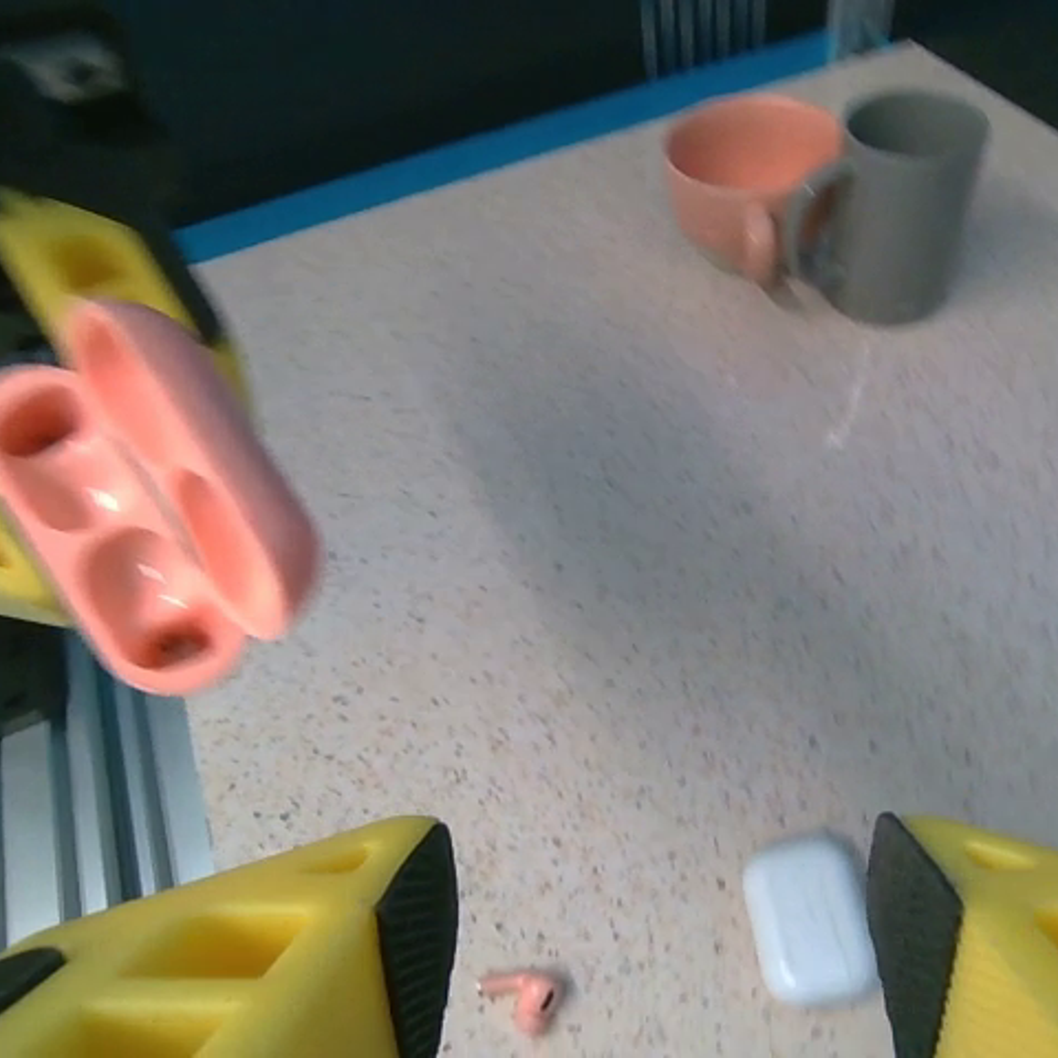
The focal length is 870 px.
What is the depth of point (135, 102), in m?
0.177
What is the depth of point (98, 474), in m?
0.143
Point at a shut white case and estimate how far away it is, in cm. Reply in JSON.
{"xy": [805, 918], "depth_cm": 32.1}
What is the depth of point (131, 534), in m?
0.142
